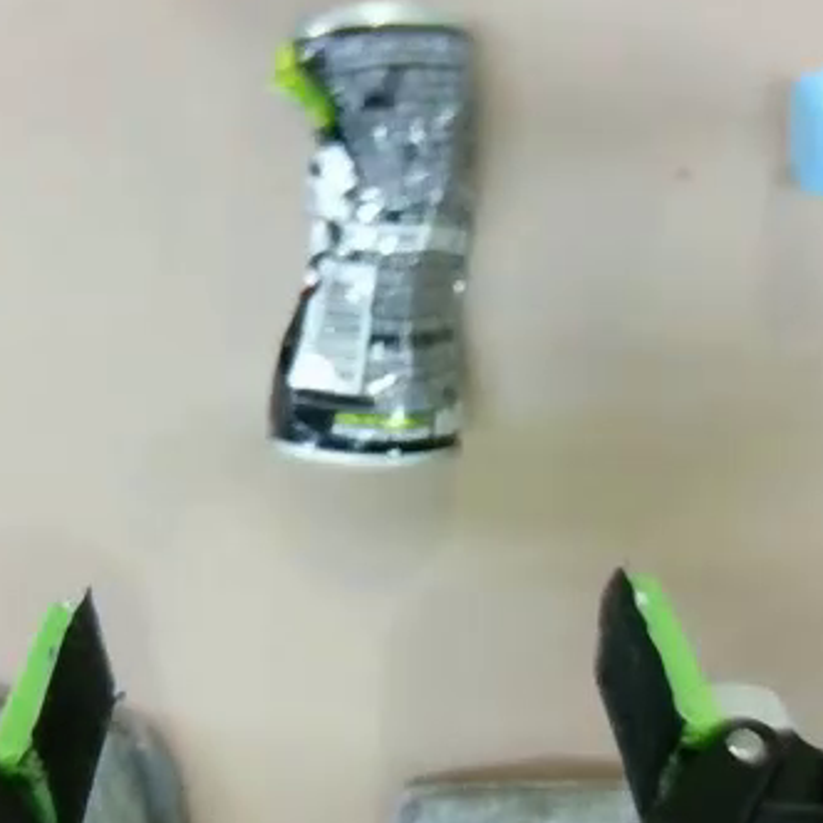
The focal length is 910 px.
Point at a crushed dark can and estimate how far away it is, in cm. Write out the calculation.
Location: (368, 385)
Opposite edges: (369, 464), (379, 1)
Apparent size = √((379 - 369)² + (464 - 1)²) = 463 px
Actual size ≈ 11.1 cm
Distance from the camera = focal length · actual size / apparent size = 910 · 11.1 / 463 = 21.8 cm
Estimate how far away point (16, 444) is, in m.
0.305
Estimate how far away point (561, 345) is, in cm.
24.5
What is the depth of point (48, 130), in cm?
28.5
